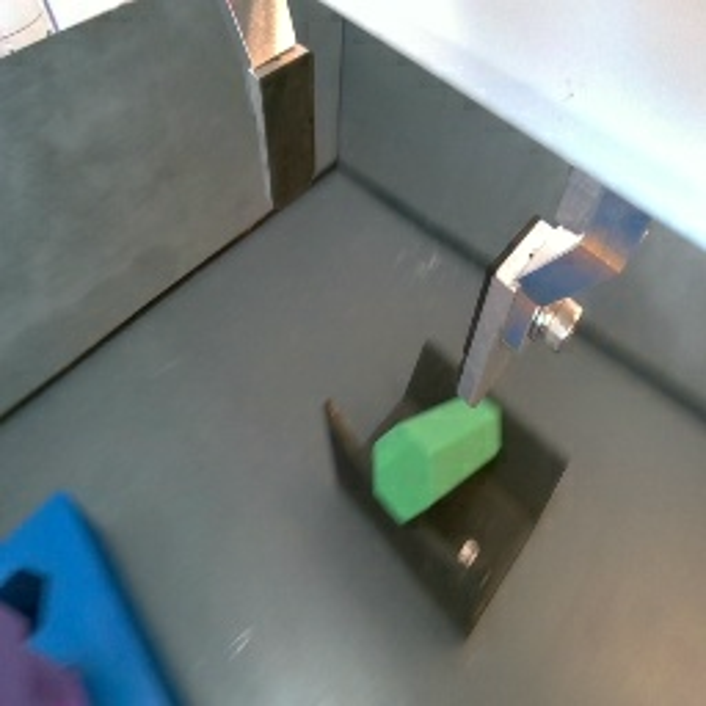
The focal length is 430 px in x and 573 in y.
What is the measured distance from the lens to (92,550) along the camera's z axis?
0.265 metres

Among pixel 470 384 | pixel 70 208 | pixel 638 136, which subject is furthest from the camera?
pixel 70 208

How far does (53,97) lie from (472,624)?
0.490 m

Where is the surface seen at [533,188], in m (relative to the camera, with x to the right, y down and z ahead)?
(0.176, -0.117, 0.400)

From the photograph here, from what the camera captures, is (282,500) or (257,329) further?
(257,329)

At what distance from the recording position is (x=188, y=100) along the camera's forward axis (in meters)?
0.461

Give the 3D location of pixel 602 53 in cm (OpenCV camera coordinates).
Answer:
(3.8, -3.3, 6.2)

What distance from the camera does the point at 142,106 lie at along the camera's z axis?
0.440 m

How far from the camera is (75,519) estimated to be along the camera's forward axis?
276 millimetres

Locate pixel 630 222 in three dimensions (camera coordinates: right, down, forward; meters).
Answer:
(0.057, -0.020, 0.085)

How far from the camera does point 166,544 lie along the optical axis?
316 millimetres

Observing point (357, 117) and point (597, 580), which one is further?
point (357, 117)

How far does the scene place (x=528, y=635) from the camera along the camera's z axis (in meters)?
0.263

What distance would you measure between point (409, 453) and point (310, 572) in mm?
111

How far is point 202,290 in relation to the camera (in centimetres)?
45.4

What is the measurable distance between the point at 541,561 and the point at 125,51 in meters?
0.510

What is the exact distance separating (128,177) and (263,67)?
374mm

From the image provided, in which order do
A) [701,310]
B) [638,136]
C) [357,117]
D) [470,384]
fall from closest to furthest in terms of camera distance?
[638,136], [470,384], [701,310], [357,117]

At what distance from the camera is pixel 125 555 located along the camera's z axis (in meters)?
0.314

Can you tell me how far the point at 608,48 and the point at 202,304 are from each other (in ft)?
1.390

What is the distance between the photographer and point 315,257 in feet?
1.521

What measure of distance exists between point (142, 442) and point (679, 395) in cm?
43.6

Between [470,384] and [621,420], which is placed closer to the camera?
[470,384]
